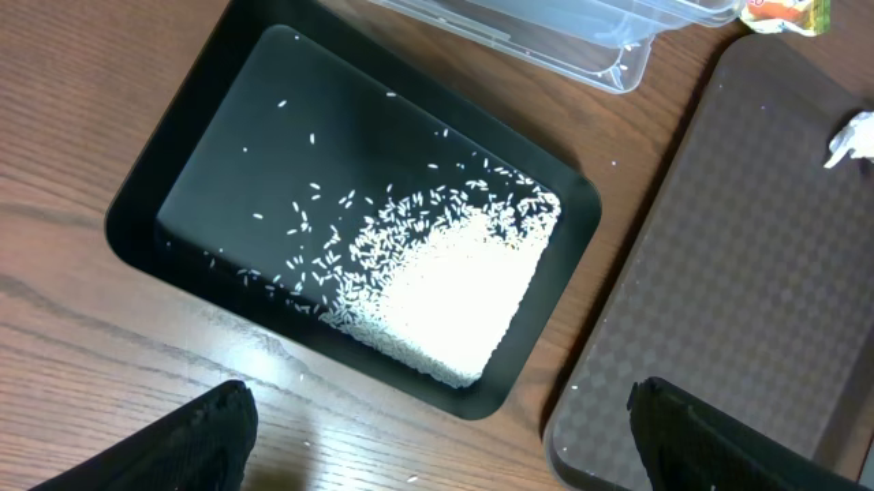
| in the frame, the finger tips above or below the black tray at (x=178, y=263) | below |
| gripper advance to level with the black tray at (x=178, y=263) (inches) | 7.3 |
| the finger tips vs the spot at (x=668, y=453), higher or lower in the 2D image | higher |
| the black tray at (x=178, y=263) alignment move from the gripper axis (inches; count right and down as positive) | -6.8, 2.6 |
